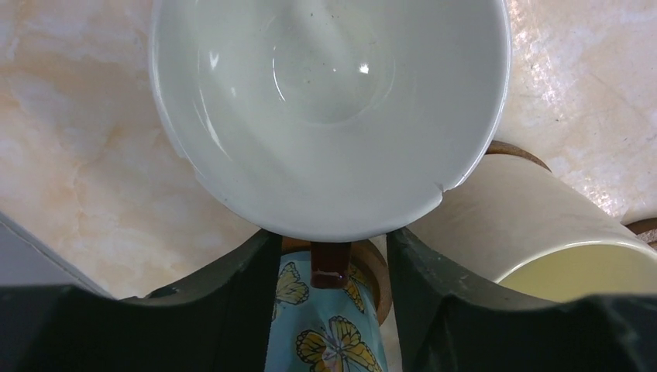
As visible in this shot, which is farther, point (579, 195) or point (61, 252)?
point (61, 252)

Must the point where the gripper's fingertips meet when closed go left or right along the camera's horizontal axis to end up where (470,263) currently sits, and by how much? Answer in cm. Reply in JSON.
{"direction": "right", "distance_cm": 5.6}

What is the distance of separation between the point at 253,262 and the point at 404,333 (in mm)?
59

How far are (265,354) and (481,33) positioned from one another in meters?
0.13

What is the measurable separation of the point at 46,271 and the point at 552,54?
1.156 feet

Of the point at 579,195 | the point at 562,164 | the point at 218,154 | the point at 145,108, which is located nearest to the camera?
the point at 218,154

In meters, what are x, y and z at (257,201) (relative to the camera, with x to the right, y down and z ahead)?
(-0.026, 0.005, 0.115)

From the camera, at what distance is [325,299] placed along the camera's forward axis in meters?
0.17

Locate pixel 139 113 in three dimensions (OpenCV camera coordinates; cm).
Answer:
(-11.1, -4.1, 19.0)

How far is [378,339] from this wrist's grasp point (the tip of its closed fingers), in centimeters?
7.0

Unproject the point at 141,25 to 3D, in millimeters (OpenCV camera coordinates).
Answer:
(-100, -83, 172)

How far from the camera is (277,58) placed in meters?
0.16

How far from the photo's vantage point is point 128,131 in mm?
193

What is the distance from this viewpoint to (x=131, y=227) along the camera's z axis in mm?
219

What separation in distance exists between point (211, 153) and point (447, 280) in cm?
8.5

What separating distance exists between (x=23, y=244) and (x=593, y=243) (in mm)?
319

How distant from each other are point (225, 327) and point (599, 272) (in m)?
0.18

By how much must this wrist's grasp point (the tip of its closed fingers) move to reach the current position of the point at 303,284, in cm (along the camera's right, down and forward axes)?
(-1.7, 3.4, 3.2)

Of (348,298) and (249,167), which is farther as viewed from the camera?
(348,298)

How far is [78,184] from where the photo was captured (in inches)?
8.08

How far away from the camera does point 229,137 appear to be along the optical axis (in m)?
0.12

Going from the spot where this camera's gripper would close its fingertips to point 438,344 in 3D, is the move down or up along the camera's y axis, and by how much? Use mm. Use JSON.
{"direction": "down", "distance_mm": 19}

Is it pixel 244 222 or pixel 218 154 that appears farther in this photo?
pixel 244 222

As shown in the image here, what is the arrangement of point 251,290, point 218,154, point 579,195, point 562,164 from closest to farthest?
point 251,290, point 218,154, point 579,195, point 562,164

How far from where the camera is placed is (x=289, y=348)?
147mm

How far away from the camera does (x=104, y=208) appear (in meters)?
0.21

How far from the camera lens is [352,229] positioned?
117 mm
